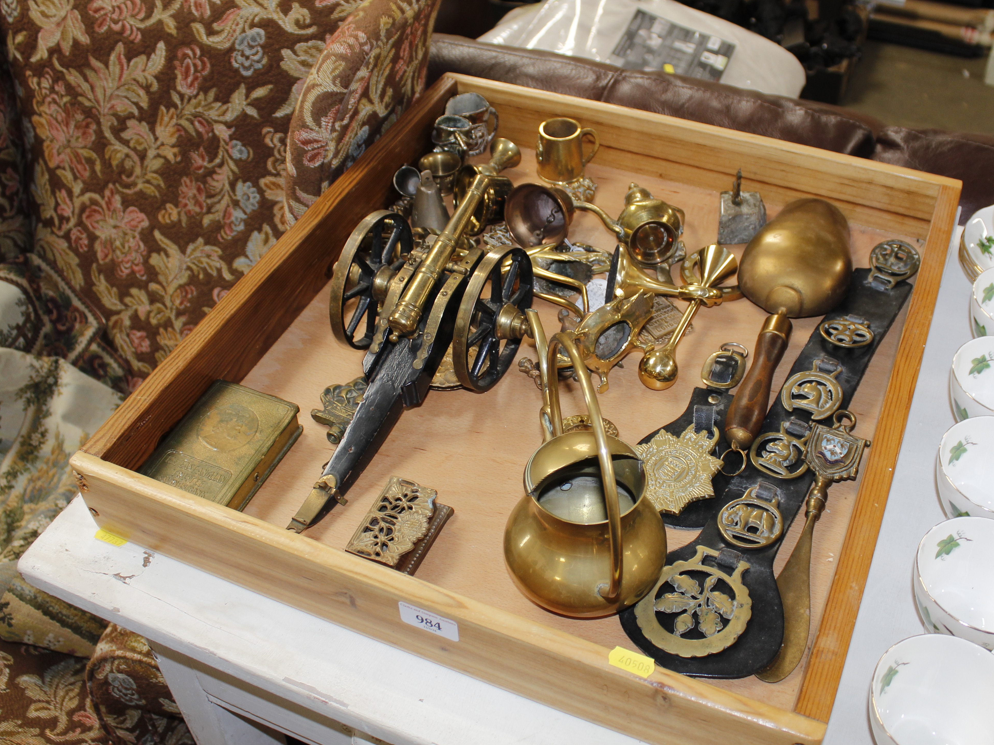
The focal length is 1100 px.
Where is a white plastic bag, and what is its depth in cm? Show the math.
Location: (644, 33)
Edge pixels: (511, 12), (802, 70)
Span in pixels = √((802 − 511)² + (70 − 12)²) = 297 px
True span ≈ 37.7 cm
Distance from the camera = focal length × true span / span in pixels = 1100 × 37.7 / 297 = 139.6 cm
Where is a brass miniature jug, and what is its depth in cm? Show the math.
Location: (580, 511)
Edge pixels: (564, 333), (594, 615)
Span in pixels = √((594 − 564)² + (615 − 333)²) = 284 px
True span ≈ 16.0 cm
Distance from the camera = focal length × true span / span in pixels = 1100 × 16.0 / 284 = 62.0 cm
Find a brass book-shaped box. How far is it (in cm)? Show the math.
Location: (226, 445)
Edge pixels: (151, 478), (298, 407)
Span in pixels = √((298 − 151)² + (478 − 407)²) = 163 px
True span ≈ 10.5 cm
Distance from the camera = focal length × true span / span in pixels = 1100 × 10.5 / 163 = 70.9 cm
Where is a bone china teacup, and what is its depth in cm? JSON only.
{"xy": [987, 583], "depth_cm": 66.0}
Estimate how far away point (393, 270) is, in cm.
77.0
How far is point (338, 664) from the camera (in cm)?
63.6
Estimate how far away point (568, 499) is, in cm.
66.7
